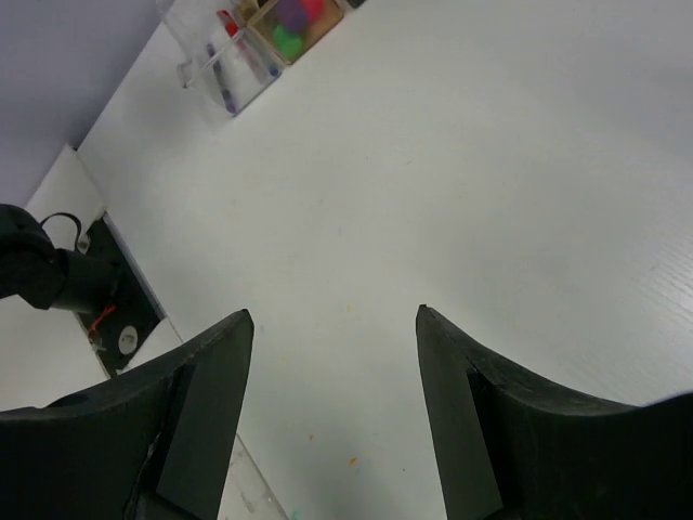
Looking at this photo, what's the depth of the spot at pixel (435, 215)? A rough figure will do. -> 309 millimeters
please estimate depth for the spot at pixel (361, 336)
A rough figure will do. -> 316 millimeters
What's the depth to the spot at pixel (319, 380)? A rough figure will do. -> 324 millimeters
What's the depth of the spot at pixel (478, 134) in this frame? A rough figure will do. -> 307 millimeters
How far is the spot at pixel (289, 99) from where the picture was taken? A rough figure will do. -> 416 millimeters
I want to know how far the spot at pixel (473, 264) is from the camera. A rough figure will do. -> 286 millimeters
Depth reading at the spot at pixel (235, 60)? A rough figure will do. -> 397 millimeters
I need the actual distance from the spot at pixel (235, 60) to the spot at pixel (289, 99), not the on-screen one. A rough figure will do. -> 60 millimeters
